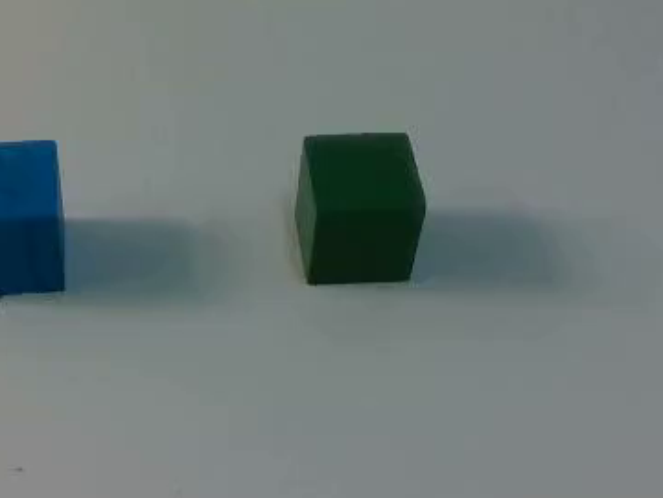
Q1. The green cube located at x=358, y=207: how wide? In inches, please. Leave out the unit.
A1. 2.4

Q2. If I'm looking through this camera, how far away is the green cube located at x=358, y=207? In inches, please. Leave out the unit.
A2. 19.2

